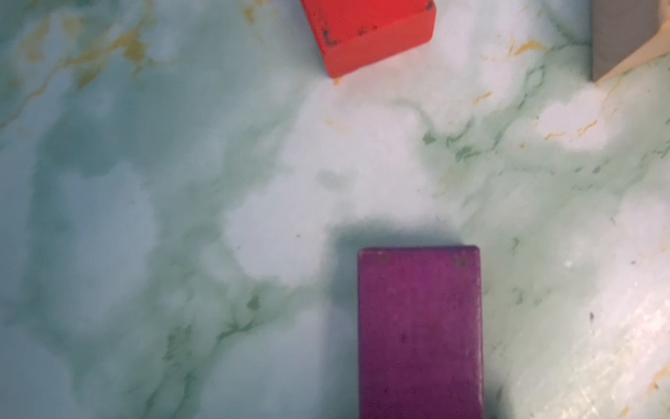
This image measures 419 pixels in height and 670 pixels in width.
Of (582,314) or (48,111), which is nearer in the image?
(582,314)

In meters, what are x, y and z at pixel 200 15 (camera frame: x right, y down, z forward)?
(-0.033, -0.047, 0.114)

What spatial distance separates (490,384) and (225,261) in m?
0.08

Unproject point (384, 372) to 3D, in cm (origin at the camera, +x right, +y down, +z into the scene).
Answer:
(1.2, 3.5, 8.7)

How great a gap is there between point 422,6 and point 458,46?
18mm

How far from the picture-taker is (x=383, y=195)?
0.340ft

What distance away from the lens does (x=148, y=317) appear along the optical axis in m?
0.11

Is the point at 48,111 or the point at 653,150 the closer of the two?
the point at 653,150

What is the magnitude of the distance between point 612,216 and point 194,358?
117mm

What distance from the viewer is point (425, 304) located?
86mm

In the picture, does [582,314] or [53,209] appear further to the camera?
[53,209]

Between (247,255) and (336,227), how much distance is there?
2.4 cm

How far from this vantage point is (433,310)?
0.09 m

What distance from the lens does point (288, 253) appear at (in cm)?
10.6

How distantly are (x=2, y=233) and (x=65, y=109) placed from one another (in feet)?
0.10

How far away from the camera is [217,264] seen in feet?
0.35

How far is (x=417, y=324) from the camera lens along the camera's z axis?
87 millimetres

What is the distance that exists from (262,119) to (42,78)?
5.5 centimetres

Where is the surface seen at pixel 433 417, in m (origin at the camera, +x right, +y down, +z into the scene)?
(0.023, 0.045, 0.085)

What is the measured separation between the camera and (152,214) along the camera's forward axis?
11.2 cm

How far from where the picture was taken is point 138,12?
0.12 metres
